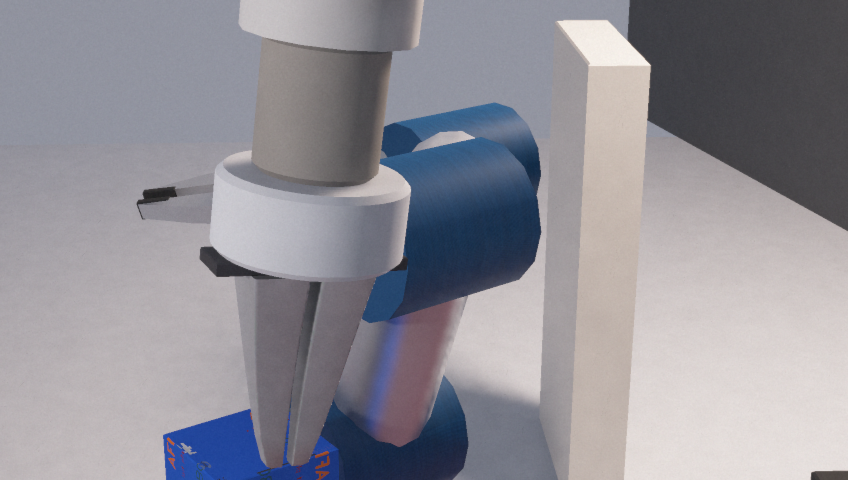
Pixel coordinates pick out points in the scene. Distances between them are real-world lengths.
the spot at pixel (474,243) distance from the spot at pixel (207,184): 412 mm
the spot at pixel (65,203) z distance from camera: 4584 mm
est. distance the spot at pixel (65,203) to the spot at pixel (825,435): 2655 mm
the spot at pixel (441,335)–the spot at pixel (467,413) distance: 2333 mm
the spot at pixel (350,236)/the spot at pixel (441,335) closer to camera: The spot at pixel (350,236)
farther one between the spot at pixel (467,413) and the spot at pixel (474,243): The spot at pixel (467,413)
